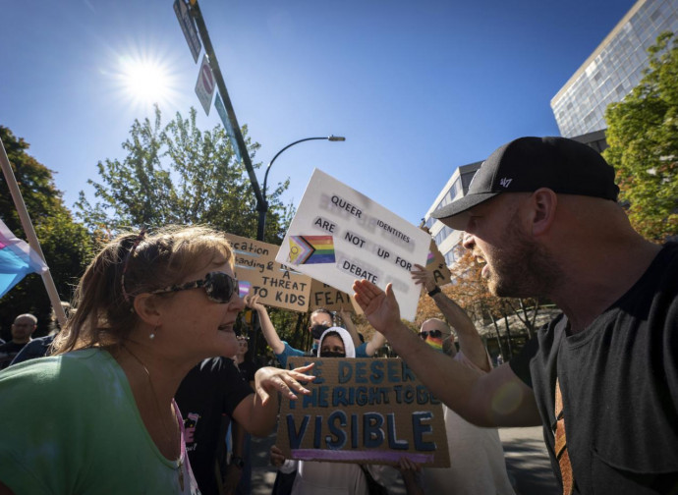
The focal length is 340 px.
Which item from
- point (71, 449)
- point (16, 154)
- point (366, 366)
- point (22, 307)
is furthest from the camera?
point (16, 154)

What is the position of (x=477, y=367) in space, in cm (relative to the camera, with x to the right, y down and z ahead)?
(125, 109, 307)

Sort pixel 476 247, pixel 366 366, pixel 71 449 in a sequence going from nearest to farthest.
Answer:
pixel 71 449 < pixel 476 247 < pixel 366 366

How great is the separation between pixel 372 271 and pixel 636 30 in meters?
75.6

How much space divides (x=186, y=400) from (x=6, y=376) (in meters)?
1.91

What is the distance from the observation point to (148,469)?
121 centimetres

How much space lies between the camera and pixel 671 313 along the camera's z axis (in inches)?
40.6

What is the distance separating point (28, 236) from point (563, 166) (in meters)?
4.01

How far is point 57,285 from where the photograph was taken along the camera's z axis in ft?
63.3

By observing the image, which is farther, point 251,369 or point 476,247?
point 251,369

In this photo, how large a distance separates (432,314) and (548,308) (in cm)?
950

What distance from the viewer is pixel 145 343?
5.17 ft

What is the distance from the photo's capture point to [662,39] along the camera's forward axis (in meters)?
13.2

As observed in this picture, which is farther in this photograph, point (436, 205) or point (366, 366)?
point (436, 205)

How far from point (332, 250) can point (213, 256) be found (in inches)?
76.2

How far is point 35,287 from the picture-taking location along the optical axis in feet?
61.0

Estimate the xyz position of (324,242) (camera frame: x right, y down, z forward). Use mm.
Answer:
(-154, -58, 3656)

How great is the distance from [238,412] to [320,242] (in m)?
1.80

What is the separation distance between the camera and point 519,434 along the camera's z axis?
9.64m

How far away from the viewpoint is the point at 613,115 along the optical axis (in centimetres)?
1434

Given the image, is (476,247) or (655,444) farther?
(476,247)

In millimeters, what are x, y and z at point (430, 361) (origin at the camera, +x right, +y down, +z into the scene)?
(536, 667, 1978)

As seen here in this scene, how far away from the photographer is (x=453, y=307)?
10.4 ft
